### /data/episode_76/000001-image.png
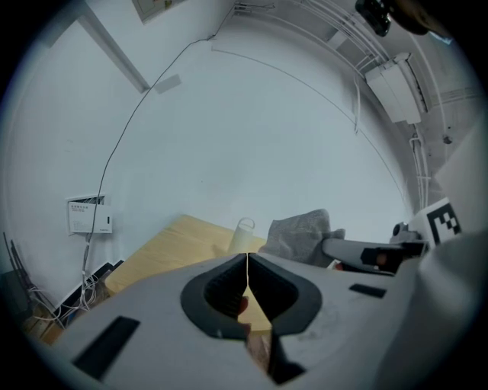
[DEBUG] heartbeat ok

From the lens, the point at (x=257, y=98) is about 69.3 cm away.
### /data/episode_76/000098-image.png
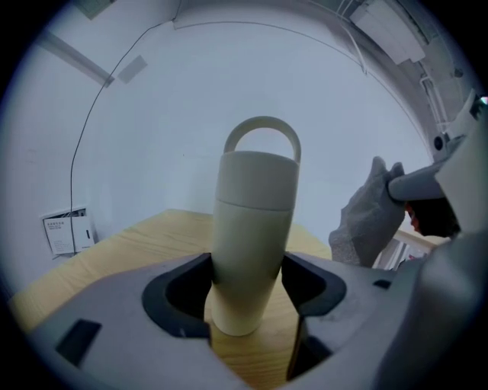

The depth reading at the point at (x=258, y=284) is 8.0 cm.
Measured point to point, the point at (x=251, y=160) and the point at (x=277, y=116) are 51.3 cm apart.
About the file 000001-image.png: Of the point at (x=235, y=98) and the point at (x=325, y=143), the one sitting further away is the point at (x=325, y=143).
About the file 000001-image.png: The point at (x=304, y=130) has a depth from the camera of 76.4 cm.
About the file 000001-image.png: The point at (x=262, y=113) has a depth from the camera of 71.1 cm.
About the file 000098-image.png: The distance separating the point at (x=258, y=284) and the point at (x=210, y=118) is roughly 56.3 cm.
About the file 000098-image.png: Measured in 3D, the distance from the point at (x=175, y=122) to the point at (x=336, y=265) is 65.0 cm.
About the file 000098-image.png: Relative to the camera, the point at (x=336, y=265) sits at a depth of 6.2 cm.
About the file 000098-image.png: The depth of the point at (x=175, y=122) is 42.4 cm.
